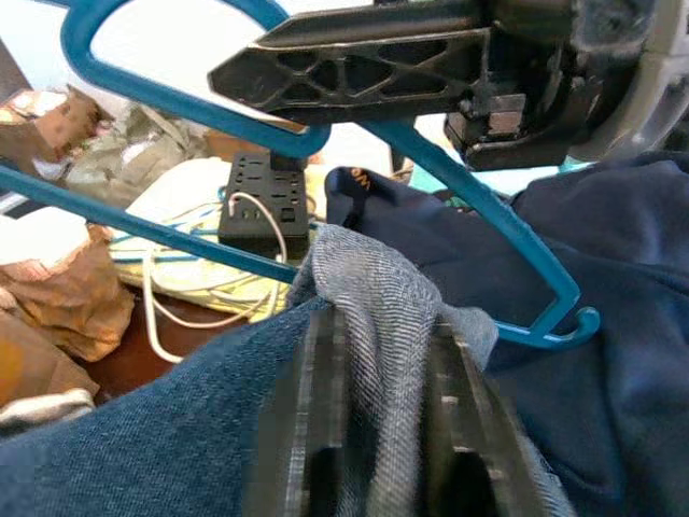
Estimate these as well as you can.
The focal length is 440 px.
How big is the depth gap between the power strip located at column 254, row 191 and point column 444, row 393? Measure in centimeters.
about 44.0 cm
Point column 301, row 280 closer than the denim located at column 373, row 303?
nope
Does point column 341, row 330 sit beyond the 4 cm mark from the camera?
yep
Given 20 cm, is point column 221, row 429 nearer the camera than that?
yep
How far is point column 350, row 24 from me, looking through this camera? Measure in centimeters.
about 10.4 cm
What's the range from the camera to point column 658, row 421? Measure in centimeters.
about 18.4 cm
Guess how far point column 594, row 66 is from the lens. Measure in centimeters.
about 10.3 cm
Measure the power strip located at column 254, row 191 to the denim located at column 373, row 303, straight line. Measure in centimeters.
about 44.0 cm
